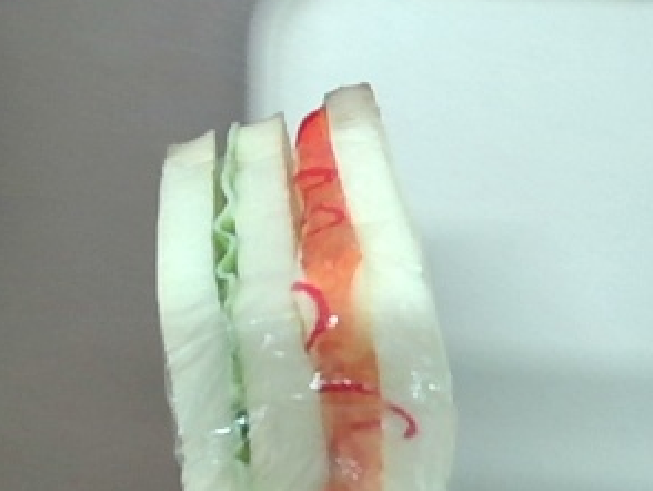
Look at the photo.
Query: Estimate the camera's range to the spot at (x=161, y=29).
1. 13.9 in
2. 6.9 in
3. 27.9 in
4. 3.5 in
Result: 1
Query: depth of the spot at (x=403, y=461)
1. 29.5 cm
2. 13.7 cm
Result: 2
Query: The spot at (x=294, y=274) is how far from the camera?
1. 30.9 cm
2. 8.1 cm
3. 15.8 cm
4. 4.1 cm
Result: 3
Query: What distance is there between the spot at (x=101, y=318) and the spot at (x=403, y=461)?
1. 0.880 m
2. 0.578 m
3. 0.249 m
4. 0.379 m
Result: 3
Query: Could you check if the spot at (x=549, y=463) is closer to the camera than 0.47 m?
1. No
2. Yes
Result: 2
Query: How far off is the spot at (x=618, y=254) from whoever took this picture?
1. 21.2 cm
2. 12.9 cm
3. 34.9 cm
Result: 3
